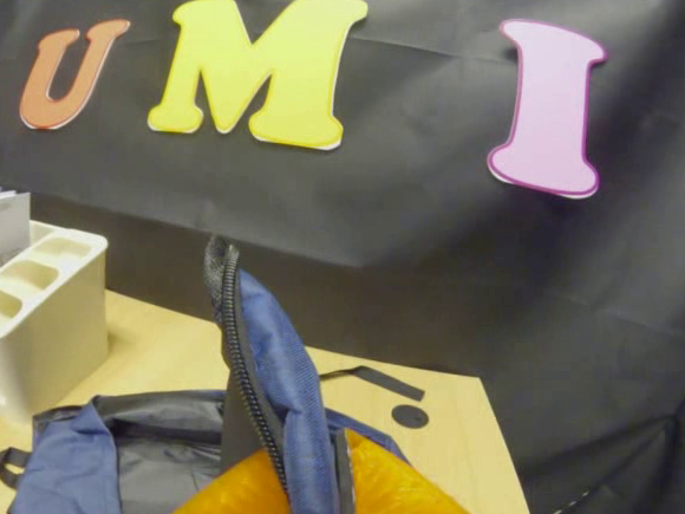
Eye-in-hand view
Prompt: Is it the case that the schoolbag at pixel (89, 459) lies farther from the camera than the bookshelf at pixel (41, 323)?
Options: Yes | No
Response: No

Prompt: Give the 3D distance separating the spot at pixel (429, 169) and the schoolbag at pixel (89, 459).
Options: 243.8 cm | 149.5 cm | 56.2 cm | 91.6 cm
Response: 56.2 cm

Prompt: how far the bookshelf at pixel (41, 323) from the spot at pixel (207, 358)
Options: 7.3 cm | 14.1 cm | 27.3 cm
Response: 27.3 cm

